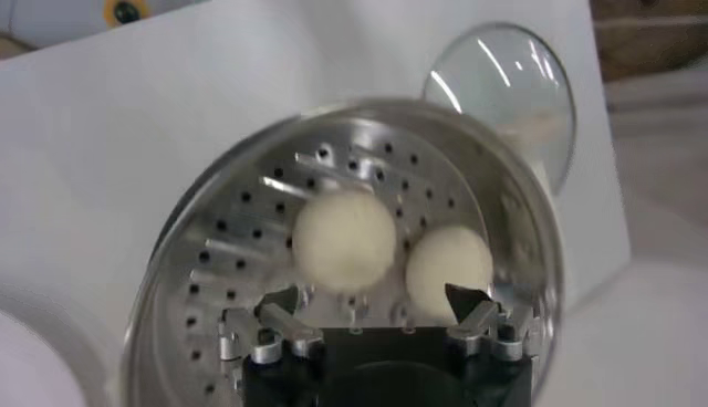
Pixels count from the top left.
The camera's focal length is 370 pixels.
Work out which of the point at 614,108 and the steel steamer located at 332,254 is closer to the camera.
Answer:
steel steamer located at 332,254
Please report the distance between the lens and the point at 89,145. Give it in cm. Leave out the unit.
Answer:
33.1
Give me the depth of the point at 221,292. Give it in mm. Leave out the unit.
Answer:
250
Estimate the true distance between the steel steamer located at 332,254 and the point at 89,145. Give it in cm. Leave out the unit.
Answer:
26.4
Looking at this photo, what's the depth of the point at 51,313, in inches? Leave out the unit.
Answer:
13.2
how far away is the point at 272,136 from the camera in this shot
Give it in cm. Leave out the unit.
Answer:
18.8
